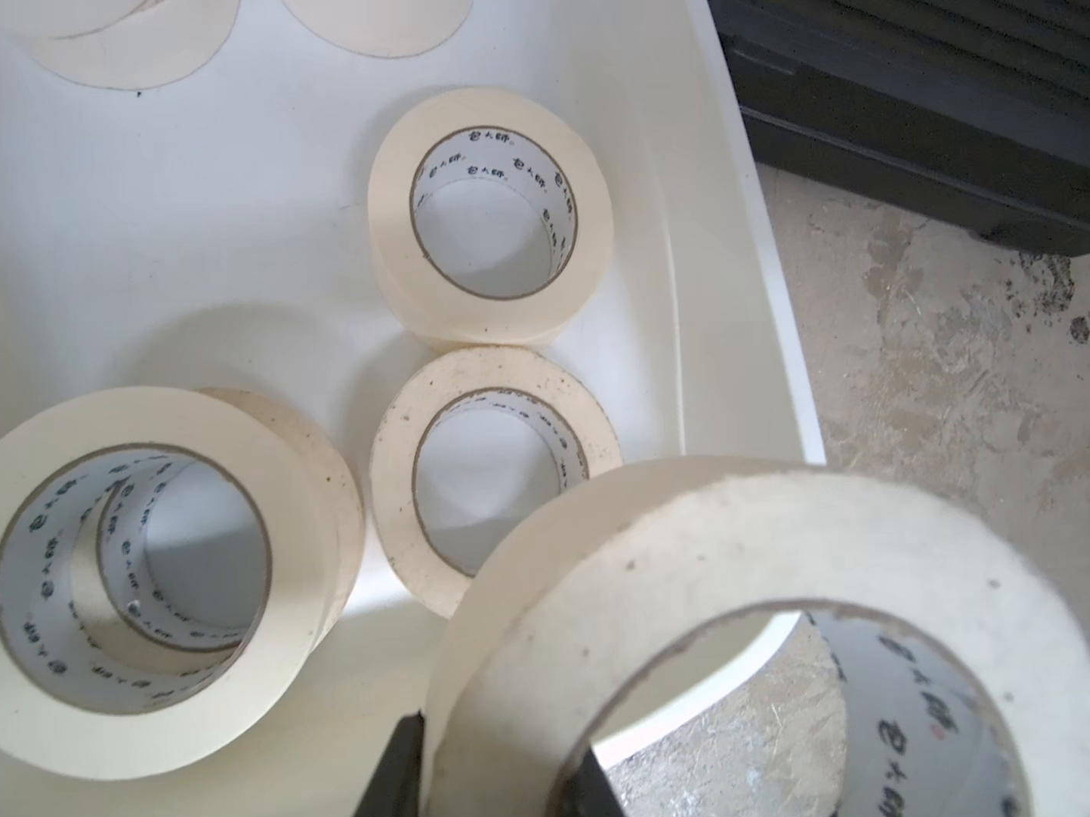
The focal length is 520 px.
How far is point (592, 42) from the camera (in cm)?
27.0
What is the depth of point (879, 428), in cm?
32.0
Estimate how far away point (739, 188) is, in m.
0.21
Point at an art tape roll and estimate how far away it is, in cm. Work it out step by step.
Pixel: (485, 136)
Edges: (484, 89), (496, 344)
Size in pixels = √((496 − 484)² + (344 − 89)²) = 255 px
Real size ≈ 11.6 cm
Distance = focal length × real size ÷ size in pixels = 520 × 11.6 ÷ 255 = 23.7 cm
